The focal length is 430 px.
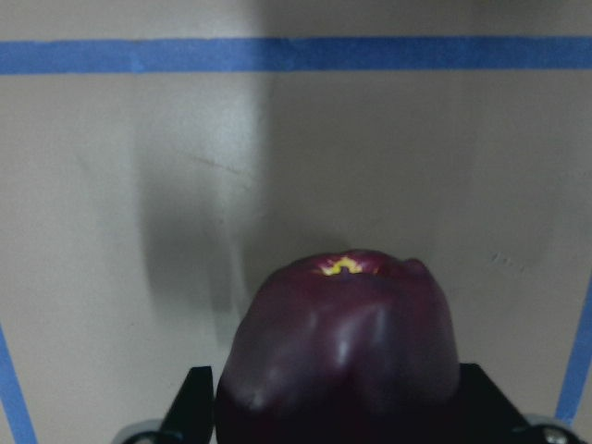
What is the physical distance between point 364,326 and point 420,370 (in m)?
0.022

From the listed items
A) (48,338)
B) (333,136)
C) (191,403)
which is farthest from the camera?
(48,338)

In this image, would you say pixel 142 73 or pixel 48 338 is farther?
pixel 48 338

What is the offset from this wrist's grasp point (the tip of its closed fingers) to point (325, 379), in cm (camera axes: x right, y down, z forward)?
(-0.5, -1.6, -4.6)

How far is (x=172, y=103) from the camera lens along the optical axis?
13.9 centimetres

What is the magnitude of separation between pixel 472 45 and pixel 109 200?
131mm

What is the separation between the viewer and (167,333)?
0.170 m

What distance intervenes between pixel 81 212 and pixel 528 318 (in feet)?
0.581

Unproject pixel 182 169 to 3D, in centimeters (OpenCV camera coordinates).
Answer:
(-4.0, -1.9, 14.7)

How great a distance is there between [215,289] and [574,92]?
0.143 meters

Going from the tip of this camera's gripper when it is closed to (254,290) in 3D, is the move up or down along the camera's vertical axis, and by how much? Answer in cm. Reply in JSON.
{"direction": "up", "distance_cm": 3.2}

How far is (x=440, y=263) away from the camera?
164 mm

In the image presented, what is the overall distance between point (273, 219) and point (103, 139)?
0.063 meters

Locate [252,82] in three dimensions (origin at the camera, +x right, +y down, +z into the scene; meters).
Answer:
(-0.015, -0.045, 0.138)

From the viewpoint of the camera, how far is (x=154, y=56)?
0.440 feet

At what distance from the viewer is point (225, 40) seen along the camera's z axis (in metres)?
0.133

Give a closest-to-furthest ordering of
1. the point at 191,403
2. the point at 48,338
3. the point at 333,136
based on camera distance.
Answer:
the point at 191,403
the point at 333,136
the point at 48,338

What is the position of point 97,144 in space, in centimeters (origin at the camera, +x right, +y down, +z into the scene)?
(-6.7, -2.6, 14.3)

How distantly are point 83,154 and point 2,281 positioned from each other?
61 mm

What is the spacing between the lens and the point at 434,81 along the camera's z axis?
0.140 meters

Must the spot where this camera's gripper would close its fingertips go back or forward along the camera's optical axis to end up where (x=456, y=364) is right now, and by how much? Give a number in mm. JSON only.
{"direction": "back", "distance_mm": 24}

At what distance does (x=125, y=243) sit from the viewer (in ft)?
0.512

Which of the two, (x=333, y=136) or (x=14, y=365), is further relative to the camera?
(x=14, y=365)

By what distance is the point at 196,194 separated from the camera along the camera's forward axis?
151mm

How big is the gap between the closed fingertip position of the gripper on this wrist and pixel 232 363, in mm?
46

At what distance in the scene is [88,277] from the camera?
0.526ft
